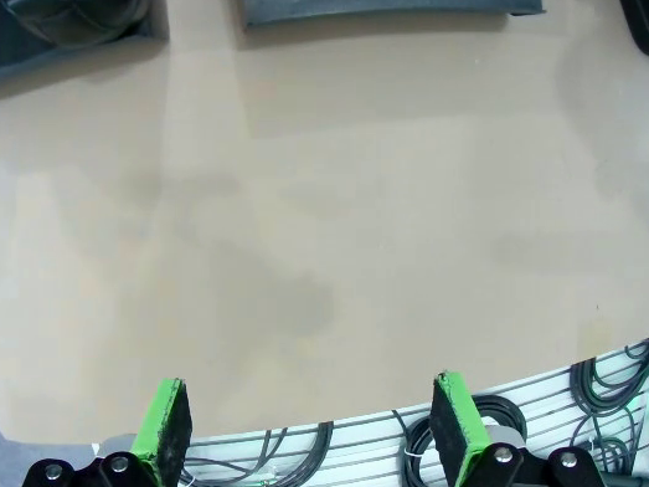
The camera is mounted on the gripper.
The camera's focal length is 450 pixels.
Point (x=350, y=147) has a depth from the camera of 33.3 cm.
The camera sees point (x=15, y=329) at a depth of 32.6 cm.
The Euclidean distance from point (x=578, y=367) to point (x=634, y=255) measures 22.6 cm.
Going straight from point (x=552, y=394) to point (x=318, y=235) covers 43.8 cm.
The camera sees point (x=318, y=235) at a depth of 33.9 cm.
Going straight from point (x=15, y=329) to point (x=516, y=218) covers 44.4 cm.
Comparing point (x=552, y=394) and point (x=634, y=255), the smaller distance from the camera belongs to point (x=634, y=255).
